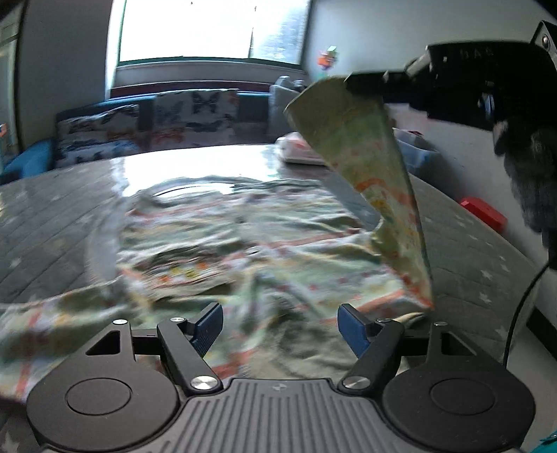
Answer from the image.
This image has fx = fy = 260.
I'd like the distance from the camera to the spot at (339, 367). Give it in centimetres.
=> 17.4 centimetres.
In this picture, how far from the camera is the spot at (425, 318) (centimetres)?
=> 23.5 centimetres.
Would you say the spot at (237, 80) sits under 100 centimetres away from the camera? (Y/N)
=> N.
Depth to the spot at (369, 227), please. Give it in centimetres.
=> 38.5 centimetres.
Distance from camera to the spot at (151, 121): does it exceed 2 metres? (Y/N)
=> N.
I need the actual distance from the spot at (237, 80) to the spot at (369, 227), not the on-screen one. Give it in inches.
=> 102.9 inches.
